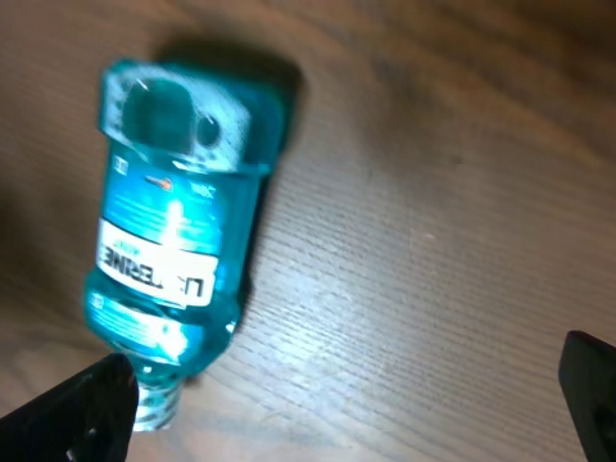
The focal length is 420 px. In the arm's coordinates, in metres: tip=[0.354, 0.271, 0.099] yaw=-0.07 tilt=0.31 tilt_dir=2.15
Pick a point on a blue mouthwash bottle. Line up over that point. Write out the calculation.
Blue mouthwash bottle: pixel (193, 121)
Going straight down, the gripper lands at: (380, 263)
Offset right in the image ≈ -0.070 m
Offset up in the image ≈ 0.063 m
Image right, in the arm's axes = (cos(yaw), sin(yaw)) = (cos(-0.07), sin(-0.07)) = (0.998, -0.070)
Image up, in the arm's axes = (-sin(yaw), cos(yaw)) = (0.070, 0.998)
Move = offset right × image right + offset up × image up = -0.070 × (0.998, -0.070) + 0.063 × (0.070, 0.998) = (-0.065, 0.068) m
New position = tip + move = (0.354, 0.271) + (-0.065, 0.068) = (0.289, 0.339) m
Length of the move = √((-0.065)² + 0.068²) = 0.094 m
Already lined up (within 0.02 m)? 0.094 ≥ 0.02, so no
